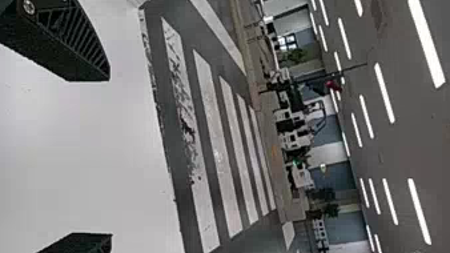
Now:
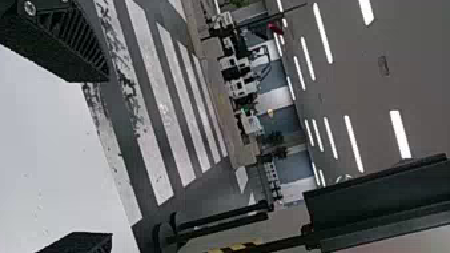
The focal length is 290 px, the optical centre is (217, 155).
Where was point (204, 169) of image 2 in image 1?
[251, 221]
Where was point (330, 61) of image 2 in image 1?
[392, 121]
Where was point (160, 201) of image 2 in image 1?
[206, 251]
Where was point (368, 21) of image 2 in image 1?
[438, 85]
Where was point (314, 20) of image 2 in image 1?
[376, 80]
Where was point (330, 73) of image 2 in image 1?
[392, 133]
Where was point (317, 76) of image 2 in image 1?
[376, 134]
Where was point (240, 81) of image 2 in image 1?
[293, 134]
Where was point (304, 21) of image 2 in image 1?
[363, 80]
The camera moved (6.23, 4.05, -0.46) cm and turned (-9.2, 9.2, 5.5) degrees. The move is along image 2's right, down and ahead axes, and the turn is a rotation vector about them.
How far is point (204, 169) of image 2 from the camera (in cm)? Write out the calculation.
Same point in image 1: (251, 221)
Lens distortion: small
Corrected for the turn = (251, 221) rotated by (9.2, -9.2, -5.5) degrees = (208, 172)
Parallax in x = 208 - 204 = 4 px, too small to triangulate
Estimated depth ~ 426.1 cm
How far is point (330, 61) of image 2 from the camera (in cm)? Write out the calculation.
Same point in image 1: (392, 121)
Lens distortion: small
Corrected for the turn = (392, 121) rotated by (9.2, -9.2, -5.5) degrees = (333, 63)
Parallax in x = 333 - 330 = 3 px, too small to triangulate
Estimated depth ~ 608.9 cm
